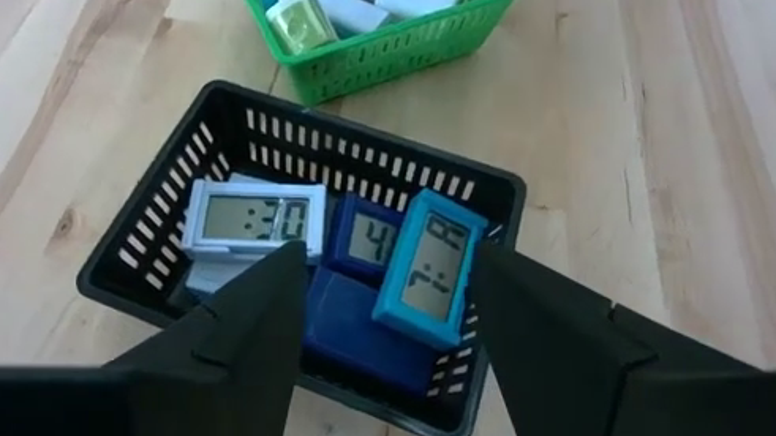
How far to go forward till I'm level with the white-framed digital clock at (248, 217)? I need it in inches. 4.6 in forward.
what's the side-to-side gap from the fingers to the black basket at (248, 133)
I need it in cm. Approximately 6.0 cm left.
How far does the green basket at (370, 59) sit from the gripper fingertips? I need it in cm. Around 19.8 cm to the green basket at (370, 59).
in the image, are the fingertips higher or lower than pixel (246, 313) In the image, the fingertips appear higher than pixel (246, 313).
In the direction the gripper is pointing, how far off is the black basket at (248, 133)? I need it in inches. Looks like 6.0 in.
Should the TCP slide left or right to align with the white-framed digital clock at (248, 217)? Hmm, left.
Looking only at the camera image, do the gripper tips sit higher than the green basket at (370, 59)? No.
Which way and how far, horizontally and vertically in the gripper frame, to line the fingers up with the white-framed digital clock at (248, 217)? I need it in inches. It's 2.2 in left and 1.8 in down.
